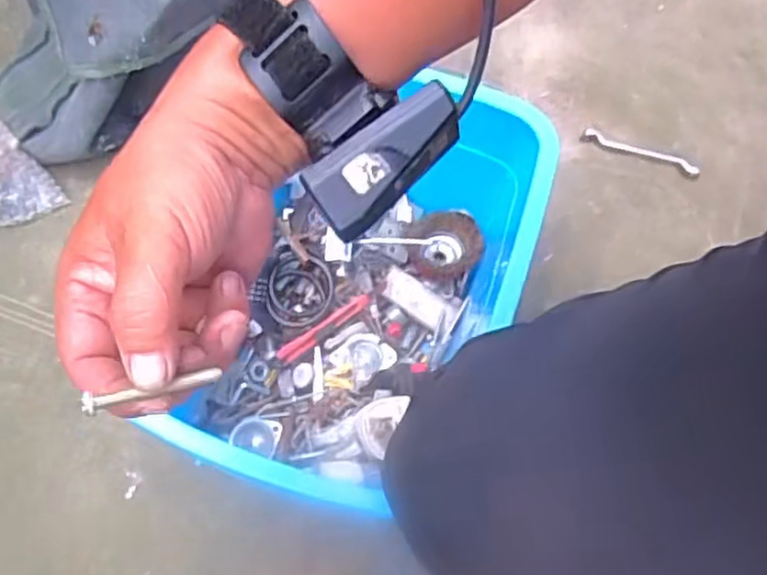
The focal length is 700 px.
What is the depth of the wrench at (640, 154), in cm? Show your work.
Opposite edges: (581, 134), (700, 172)
True span parallel to the image plane ≈ 14.8 cm
Span in pixels = √((700 − 581)² + (172 − 134)²) = 125 px
Distance = focal length × true span / span in pixels = 700 × 14.8 / 125 = 82.9 cm
